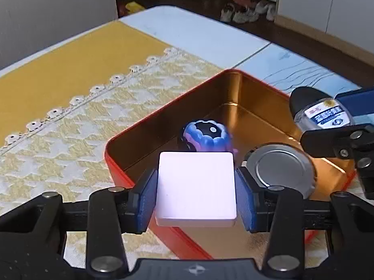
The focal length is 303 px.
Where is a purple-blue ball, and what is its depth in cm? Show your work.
Position in the image: (205, 137)
Edge pixels: (182, 135), (229, 136)
Span in the image = √((229 - 182)² + (136 - 135)²) = 47 px
Real span ≈ 4.5 cm
Depth = focal length × real span / span in the image = 303 × 4.5 / 47 = 29.0 cm
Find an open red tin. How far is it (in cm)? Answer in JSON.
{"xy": [158, 129], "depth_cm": 31.2}
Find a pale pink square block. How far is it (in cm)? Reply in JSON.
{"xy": [196, 189], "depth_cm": 14.6}
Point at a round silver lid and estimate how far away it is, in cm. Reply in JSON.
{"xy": [279, 169], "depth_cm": 27.6}
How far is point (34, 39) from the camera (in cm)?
112.4
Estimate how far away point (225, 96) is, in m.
0.37
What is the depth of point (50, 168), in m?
0.32
